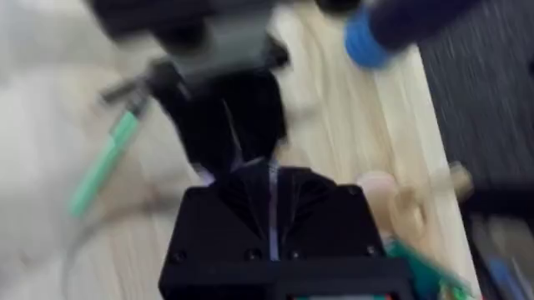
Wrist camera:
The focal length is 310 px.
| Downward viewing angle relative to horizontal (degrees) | 74 |
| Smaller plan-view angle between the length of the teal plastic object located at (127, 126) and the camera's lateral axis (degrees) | 62 |
